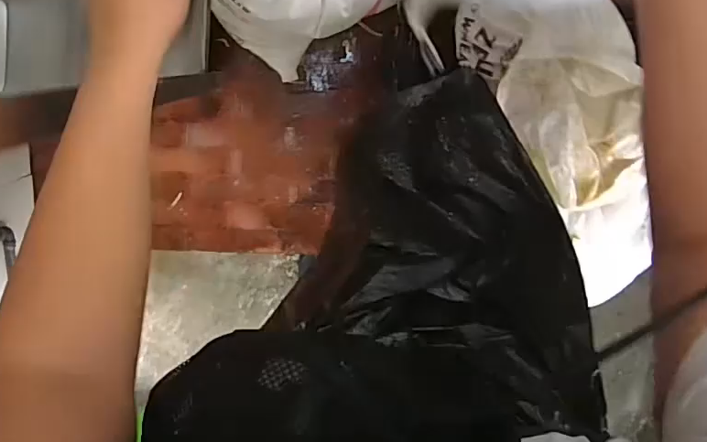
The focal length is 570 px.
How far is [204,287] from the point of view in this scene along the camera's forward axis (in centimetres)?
137.9

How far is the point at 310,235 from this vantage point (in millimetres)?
1228

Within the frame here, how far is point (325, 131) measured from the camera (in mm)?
1179

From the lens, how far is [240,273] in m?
1.366

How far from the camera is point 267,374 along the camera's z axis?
0.291 meters

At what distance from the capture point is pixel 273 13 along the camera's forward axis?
0.796m

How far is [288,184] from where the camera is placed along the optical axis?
1.197 m

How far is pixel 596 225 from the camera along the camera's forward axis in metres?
0.870
